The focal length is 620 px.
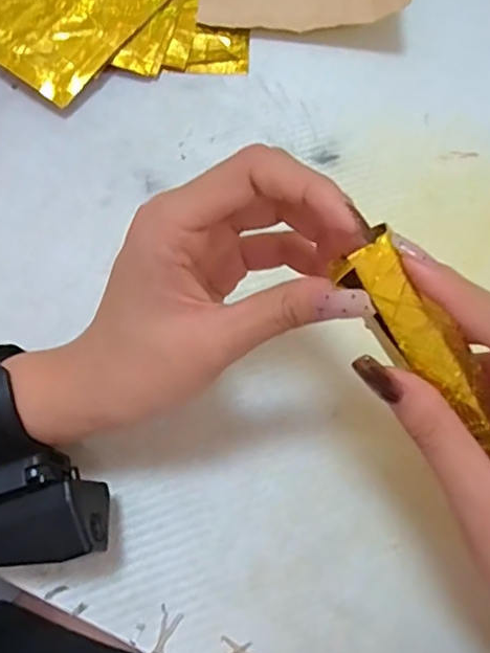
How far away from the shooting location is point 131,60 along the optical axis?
37.2cm

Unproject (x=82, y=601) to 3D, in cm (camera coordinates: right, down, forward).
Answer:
(-7.2, 12.2, 28.7)

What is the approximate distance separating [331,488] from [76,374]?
0.441 ft

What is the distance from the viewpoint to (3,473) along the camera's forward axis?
259 millimetres

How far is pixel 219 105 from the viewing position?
1.213ft

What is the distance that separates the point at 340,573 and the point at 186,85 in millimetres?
286

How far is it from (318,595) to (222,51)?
0.311 m

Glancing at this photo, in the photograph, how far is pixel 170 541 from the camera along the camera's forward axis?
296mm

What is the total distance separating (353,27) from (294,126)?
0.254 ft

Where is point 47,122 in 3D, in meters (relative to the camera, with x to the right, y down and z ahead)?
(-0.119, -0.123, 0.368)

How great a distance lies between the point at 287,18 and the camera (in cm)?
38.8

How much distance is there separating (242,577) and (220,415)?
7.3 centimetres

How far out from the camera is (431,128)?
1.203ft

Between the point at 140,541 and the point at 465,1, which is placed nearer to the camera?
the point at 140,541

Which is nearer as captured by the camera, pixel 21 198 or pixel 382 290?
pixel 382 290

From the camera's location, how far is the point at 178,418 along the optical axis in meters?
0.313

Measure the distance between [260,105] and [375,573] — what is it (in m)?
0.265

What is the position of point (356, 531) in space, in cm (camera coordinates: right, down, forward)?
(5.2, 9.4, 29.4)

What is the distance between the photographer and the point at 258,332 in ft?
0.712

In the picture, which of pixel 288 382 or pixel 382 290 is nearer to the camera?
pixel 382 290

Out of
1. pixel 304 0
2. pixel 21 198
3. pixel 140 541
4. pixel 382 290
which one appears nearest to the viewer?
pixel 382 290

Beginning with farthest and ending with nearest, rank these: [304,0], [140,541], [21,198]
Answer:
1. [304,0]
2. [21,198]
3. [140,541]

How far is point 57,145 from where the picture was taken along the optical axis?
0.363 meters
